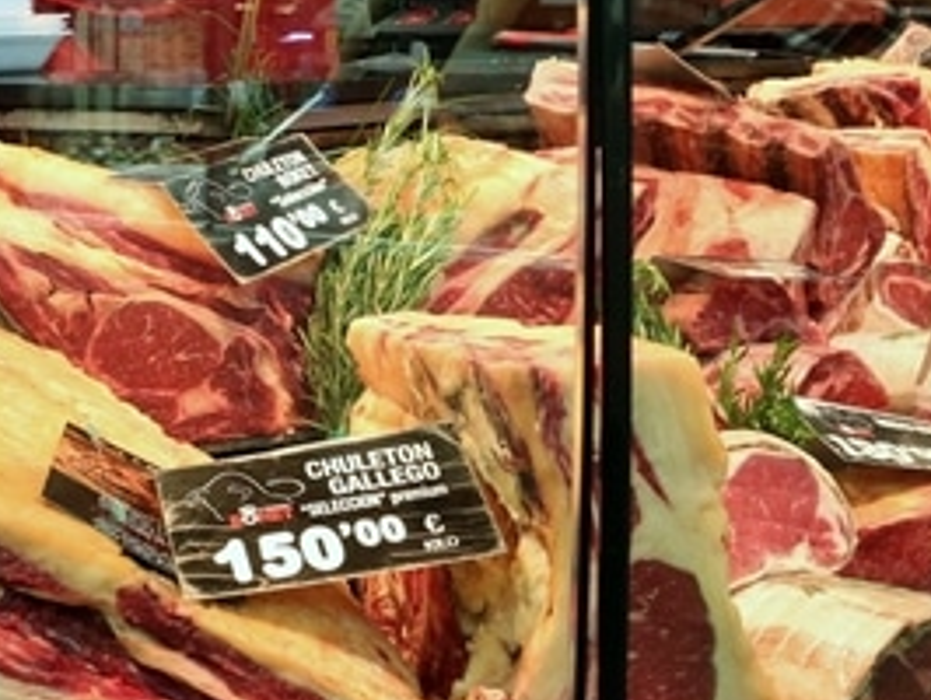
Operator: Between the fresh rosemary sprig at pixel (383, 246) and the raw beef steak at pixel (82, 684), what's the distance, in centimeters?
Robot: 36.0
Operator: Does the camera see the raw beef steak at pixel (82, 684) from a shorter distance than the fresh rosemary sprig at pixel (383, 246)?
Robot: yes
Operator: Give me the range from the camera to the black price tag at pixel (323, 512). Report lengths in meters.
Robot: 1.018
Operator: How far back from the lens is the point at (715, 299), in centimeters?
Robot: 142.1
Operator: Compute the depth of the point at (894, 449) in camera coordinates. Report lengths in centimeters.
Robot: 124.3
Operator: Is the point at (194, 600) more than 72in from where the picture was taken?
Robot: no
